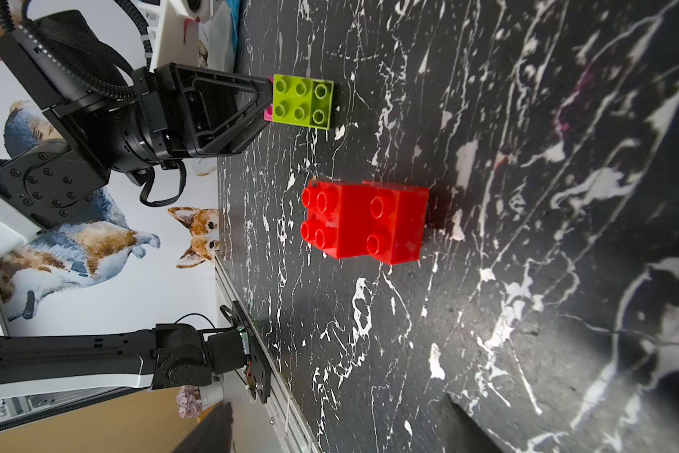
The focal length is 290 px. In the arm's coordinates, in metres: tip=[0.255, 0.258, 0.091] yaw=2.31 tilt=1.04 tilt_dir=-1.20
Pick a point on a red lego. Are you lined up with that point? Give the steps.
Red lego: at (367, 217)
Going straight down, the gripper lands at: (482, 355)
Error right in the picture ≈ -0.035 m
Error up in the picture ≈ 0.060 m
Picture right, in the arm's axes = (cos(yaw), sin(yaw)) = (cos(2.31), sin(2.31)) = (-0.674, 0.739)
Picture up, in the arm's axes = (-sin(yaw), cos(yaw)) = (-0.739, -0.674)
Move = error right * picture right + error up * picture up = -0.035 * (-0.674, 0.739) + 0.060 * (-0.739, -0.674) = (-0.021, -0.066) m
New position = tip + move = (0.255, 0.258) + (-0.021, -0.066) = (0.234, 0.192) m
Distance to move = sqrt((-0.021)^2 + (-0.066)^2) = 0.069 m
Lined up (within 0.02 m)? 0.069 >= 0.02, so no
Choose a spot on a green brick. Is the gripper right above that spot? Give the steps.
Green brick: at (302, 96)
Going straight down, the gripper lands at: (482, 355)
Error right in the picture ≈ -0.136 m
Error up in the picture ≈ 0.142 m
Picture right, in the arm's axes = (cos(yaw), sin(yaw)) = (cos(2.31), sin(2.31)) = (-0.674, 0.739)
Picture up, in the arm's axes = (-sin(yaw), cos(yaw)) = (-0.739, -0.674)
Move = error right * picture right + error up * picture up = -0.136 * (-0.674, 0.739) + 0.142 * (-0.739, -0.674) = (-0.013, -0.196) m
New position = tip + move = (0.255, 0.258) + (-0.013, -0.196) = (0.242, 0.062) m
Distance to move = sqrt((-0.013)^2 + (-0.196)^2) = 0.196 m
Lined up (within 0.02 m)? 0.196 >= 0.02, so no
